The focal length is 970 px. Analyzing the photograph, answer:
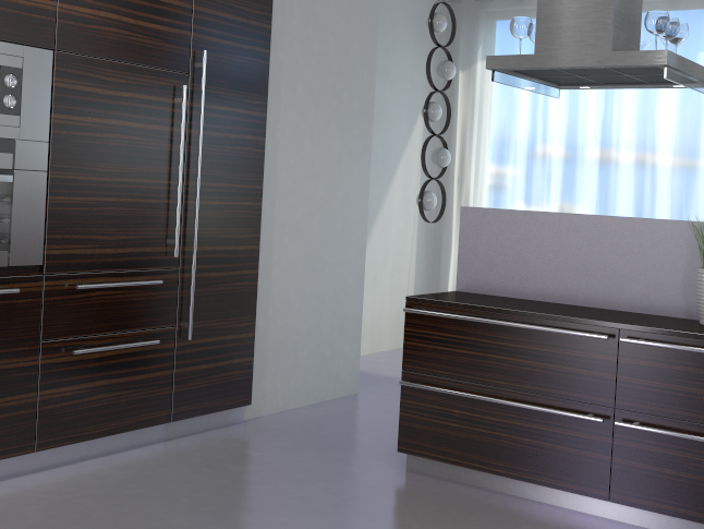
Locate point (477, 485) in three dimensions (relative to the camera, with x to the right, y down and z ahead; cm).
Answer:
(59, 104, 457)

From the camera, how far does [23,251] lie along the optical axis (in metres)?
4.34

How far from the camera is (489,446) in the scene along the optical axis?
446 cm

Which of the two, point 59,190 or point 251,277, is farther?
point 251,277

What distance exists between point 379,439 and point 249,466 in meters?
0.88

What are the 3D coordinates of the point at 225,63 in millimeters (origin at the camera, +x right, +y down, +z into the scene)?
(-678, -1074, 5183)

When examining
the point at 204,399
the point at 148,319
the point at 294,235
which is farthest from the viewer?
the point at 294,235

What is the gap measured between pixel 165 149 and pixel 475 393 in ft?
6.43

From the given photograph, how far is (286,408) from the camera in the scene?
5.95 m

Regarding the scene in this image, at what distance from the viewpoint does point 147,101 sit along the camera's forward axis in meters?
4.80

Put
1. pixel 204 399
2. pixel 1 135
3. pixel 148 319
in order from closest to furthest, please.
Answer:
1. pixel 1 135
2. pixel 148 319
3. pixel 204 399

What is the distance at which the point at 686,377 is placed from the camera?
389 cm

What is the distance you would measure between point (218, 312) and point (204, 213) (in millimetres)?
555

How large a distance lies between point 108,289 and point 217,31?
4.84ft

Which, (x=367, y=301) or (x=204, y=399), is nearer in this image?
(x=204, y=399)

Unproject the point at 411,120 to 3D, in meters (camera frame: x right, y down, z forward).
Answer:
(0.51, -1.24, 8.27)

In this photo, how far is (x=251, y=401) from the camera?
5606 millimetres

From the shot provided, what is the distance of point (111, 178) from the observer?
4674 mm

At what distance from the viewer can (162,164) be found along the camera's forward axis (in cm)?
491

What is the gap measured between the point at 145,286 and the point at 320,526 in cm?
161

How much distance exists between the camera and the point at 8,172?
424cm

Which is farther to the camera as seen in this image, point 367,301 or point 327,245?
point 367,301

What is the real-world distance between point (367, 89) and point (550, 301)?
7.31 feet
